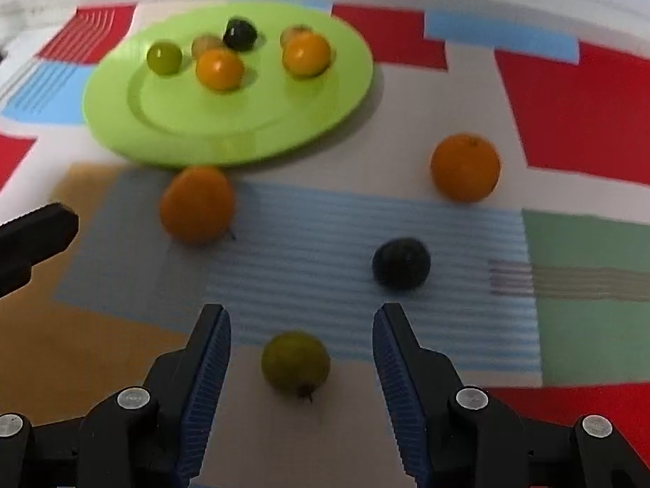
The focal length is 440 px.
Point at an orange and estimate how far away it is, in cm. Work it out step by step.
Location: (466, 162)
Opposite edges: (456, 201), (473, 134)
Apparent size = √((473 − 456)² + (201 − 134)²) = 69 px
Actual size ≈ 3.8 cm
Distance from the camera = focal length × actual size / apparent size = 440 × 3.8 / 69 = 24.2 cm
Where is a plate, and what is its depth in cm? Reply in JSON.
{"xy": [146, 117], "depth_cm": 29.4}
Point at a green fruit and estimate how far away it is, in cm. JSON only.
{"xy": [296, 361], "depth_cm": 16.2}
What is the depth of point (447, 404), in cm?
7.7
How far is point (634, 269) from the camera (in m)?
0.205
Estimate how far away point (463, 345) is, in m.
0.187
